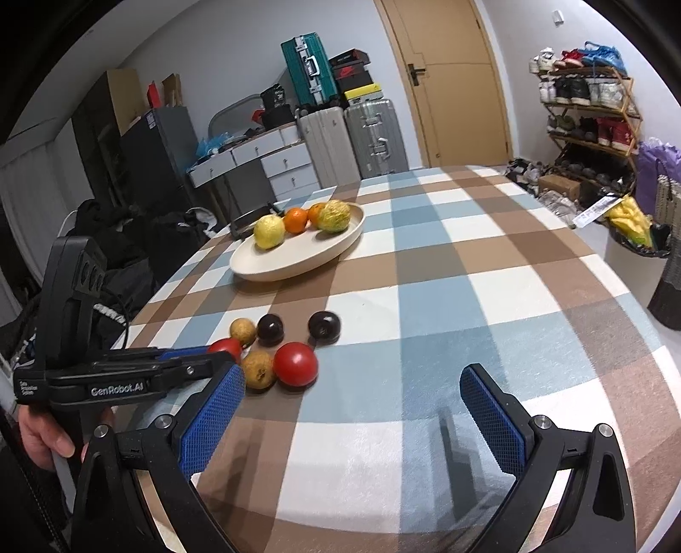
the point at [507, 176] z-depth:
1356 mm
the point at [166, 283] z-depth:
440 mm
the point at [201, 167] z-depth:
1577 mm
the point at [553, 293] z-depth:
167 mm
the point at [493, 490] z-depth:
84 mm
